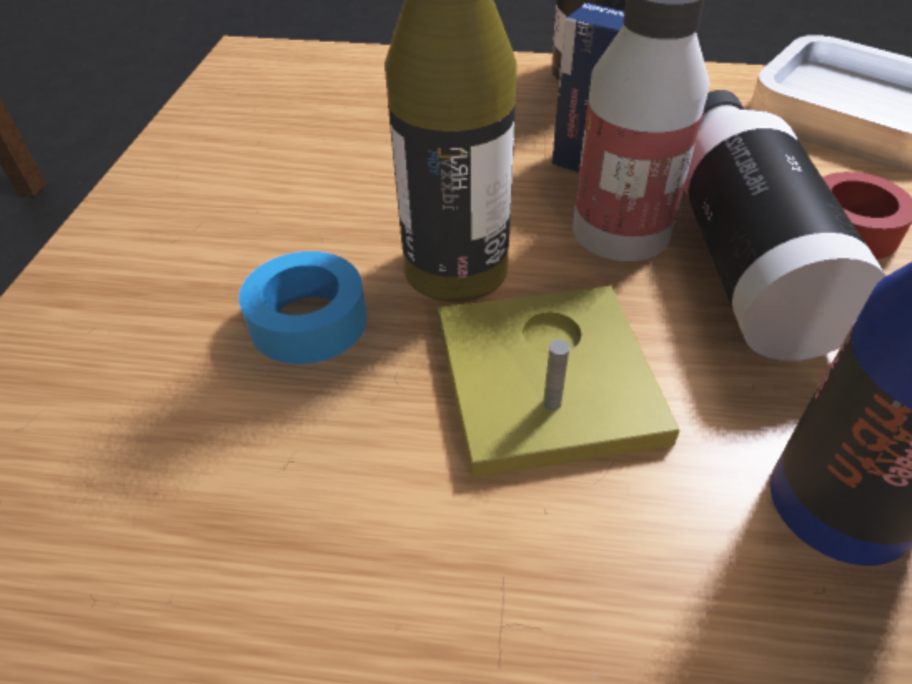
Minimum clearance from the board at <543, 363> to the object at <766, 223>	1.6 inches
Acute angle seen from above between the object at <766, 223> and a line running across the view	90 degrees
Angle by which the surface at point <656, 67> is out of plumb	27 degrees
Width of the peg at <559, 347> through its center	0.3 inches
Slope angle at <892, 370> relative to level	90 degrees
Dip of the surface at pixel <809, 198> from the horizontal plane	4 degrees
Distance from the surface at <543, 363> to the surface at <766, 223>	4.1 inches
